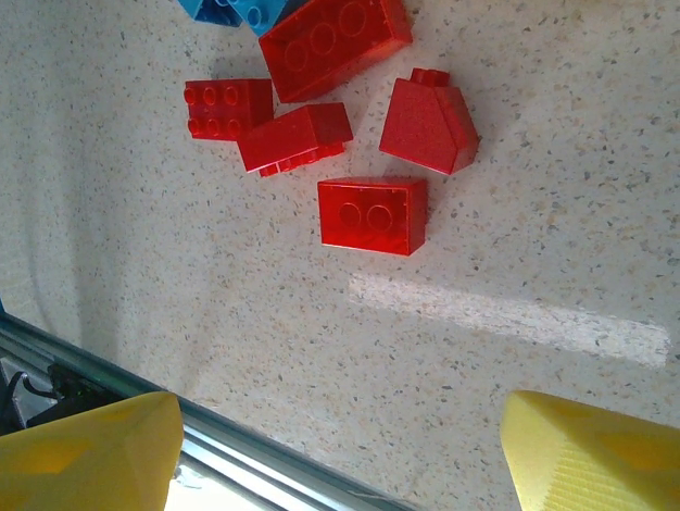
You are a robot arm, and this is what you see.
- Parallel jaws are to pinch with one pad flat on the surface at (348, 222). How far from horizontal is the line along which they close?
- About 84°.
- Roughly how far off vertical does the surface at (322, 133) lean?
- About 2°.
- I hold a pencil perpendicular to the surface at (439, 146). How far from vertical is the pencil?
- About 3°.
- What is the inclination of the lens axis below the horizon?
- About 52°.
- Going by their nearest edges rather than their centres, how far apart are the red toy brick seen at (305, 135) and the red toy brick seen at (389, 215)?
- About 0.4 inches.
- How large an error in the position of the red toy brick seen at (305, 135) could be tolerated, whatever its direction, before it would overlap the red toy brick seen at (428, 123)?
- About 1.2 inches.
